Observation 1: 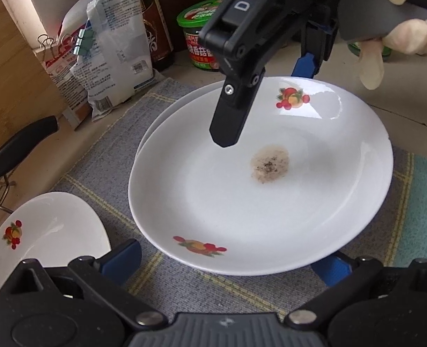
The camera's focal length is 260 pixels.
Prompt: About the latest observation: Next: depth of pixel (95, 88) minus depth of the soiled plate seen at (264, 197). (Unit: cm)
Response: around 12.0 centimetres

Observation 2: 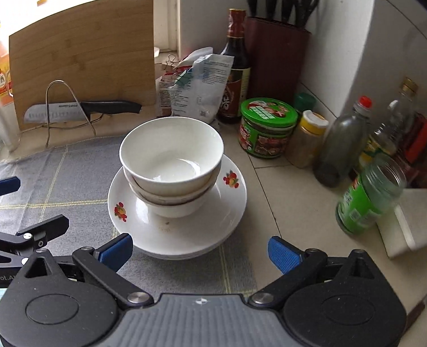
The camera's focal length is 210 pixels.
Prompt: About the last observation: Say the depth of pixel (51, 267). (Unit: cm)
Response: around 5.8 centimetres

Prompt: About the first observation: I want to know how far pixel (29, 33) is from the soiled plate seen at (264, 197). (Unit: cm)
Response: around 42.9 centimetres

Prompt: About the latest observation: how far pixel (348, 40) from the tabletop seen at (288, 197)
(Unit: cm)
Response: around 28.4 centimetres

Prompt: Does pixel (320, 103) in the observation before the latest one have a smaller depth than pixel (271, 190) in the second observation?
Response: yep

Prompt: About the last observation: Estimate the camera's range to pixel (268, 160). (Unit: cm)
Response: around 37.5 centimetres

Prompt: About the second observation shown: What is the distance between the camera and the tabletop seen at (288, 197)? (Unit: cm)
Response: around 32.2 centimetres

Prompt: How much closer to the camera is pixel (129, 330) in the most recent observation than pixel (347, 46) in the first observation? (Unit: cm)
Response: 28.5 centimetres

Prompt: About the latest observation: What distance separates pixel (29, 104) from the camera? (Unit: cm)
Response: around 31.2 centimetres

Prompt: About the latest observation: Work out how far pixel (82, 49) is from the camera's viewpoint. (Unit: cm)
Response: around 30.0 centimetres

